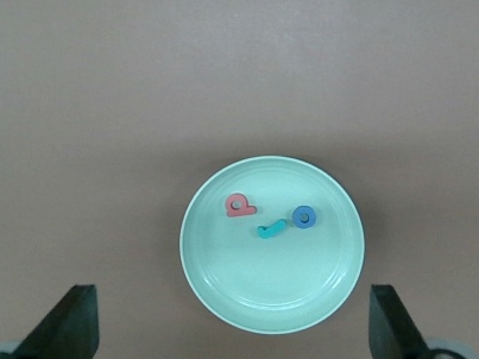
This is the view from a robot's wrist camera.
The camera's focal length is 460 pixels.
Q: I'm curious how wide the green plate at x=282, y=282 is. Report lengths in meters.
A: 0.198
